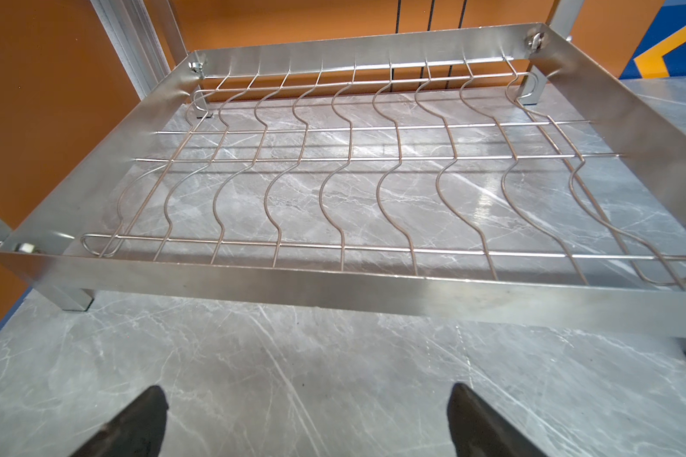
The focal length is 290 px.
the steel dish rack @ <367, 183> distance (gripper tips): 0.195 metres
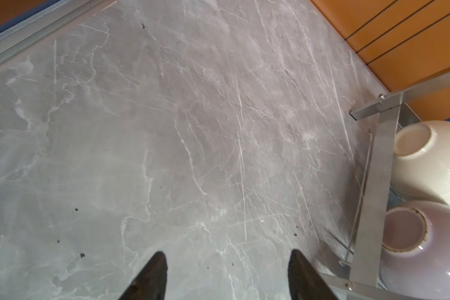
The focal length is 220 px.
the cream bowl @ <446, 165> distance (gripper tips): 0.294 metres
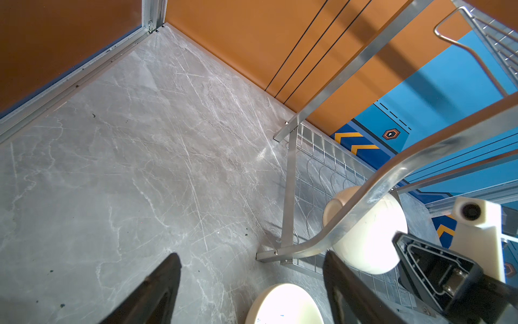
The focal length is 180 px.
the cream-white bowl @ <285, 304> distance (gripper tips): 0.222 metres
